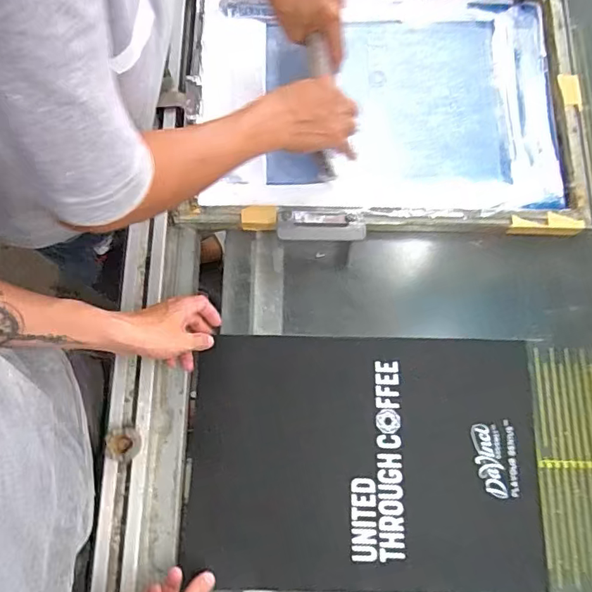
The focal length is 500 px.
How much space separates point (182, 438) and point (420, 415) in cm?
30.4

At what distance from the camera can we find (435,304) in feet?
2.263

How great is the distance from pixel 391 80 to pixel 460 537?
64.5cm

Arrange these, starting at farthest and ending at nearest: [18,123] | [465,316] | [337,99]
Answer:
[465,316]
[337,99]
[18,123]

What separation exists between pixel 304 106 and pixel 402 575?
0.559 m

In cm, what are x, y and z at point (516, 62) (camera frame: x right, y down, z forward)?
(34.6, -36.7, 79.9)

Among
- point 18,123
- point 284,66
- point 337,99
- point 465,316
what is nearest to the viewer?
point 18,123

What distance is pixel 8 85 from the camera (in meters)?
0.244

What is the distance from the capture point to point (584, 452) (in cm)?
64.2

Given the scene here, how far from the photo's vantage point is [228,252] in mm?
701

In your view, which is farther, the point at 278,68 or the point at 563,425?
the point at 278,68

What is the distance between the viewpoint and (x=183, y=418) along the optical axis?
643 millimetres

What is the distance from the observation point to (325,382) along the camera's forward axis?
66.3cm

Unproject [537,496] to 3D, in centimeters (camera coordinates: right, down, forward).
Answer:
(29.5, 24.6, 63.0)

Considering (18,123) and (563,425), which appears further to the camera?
(563,425)

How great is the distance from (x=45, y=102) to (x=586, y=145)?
729 millimetres

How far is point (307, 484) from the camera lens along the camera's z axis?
631 mm

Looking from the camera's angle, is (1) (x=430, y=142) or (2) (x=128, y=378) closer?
(2) (x=128, y=378)

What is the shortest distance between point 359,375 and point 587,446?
29.5 centimetres

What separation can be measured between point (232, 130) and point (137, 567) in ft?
1.673

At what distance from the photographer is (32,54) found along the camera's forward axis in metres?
0.233

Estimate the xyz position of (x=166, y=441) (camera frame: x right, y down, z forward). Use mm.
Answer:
(-164, 184, 630)

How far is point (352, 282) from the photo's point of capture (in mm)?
695
